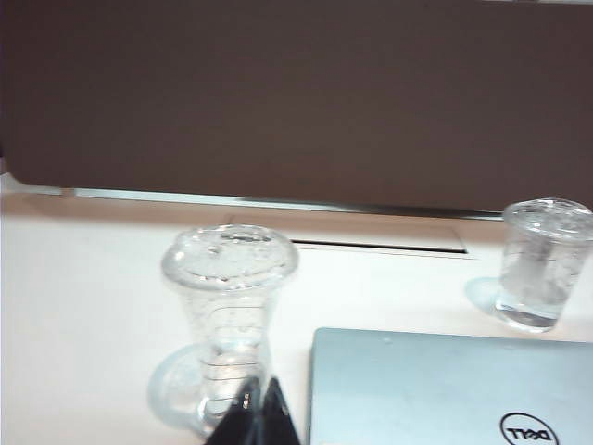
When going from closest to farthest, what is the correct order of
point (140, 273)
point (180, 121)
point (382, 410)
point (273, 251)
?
1. point (273, 251)
2. point (382, 410)
3. point (140, 273)
4. point (180, 121)

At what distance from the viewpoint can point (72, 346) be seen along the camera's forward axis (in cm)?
41.7

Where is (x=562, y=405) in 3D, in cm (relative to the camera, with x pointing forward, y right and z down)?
(34.5, 21.2, 14.9)

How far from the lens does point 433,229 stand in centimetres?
71.3

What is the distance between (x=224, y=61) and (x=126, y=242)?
12.30 inches

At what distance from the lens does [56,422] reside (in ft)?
1.095

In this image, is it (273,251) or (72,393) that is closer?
(273,251)

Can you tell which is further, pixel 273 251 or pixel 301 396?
pixel 301 396

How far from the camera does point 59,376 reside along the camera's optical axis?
0.379 meters

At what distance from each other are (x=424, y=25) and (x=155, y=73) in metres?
0.416

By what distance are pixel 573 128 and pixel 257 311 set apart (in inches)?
24.90

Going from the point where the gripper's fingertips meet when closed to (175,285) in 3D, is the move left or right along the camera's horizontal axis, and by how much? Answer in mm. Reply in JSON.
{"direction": "left", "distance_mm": 70}

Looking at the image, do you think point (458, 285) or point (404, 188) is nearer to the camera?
point (458, 285)

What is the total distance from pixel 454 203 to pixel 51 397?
64.0 cm

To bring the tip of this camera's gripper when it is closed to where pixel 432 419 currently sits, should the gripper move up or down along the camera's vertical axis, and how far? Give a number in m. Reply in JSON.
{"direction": "down", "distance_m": 0.114}

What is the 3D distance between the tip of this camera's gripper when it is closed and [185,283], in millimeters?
176

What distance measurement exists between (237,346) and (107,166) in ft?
1.916

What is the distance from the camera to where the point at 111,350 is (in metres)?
0.414

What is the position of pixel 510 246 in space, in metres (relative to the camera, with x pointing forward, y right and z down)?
(0.457, 0.222, 0.024)

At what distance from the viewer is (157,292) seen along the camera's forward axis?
50.8cm

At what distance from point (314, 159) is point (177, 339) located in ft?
1.298

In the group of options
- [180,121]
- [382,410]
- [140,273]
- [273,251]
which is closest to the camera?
[273,251]

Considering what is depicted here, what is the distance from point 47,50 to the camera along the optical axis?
66.1 centimetres

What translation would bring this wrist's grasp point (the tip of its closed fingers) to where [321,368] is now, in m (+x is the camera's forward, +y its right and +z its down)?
(0.279, 0.025, 0.091)

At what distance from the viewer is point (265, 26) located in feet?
2.044

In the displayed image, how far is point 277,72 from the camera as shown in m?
0.654

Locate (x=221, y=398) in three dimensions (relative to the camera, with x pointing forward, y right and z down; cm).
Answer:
(30.8, -6.0, 12.7)
